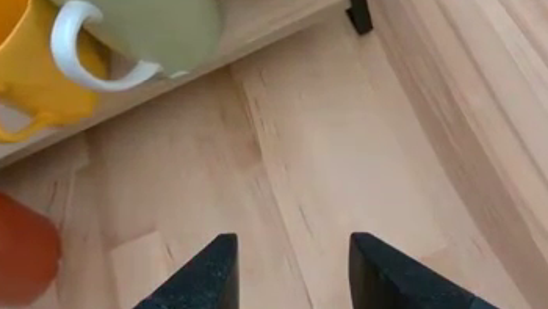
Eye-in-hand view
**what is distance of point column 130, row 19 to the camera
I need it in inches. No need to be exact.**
Roughly 12 inches

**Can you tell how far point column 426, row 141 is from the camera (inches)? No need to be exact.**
Roughly 14 inches

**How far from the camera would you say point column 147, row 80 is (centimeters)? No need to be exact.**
Roughly 37 centimeters

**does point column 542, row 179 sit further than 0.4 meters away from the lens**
No

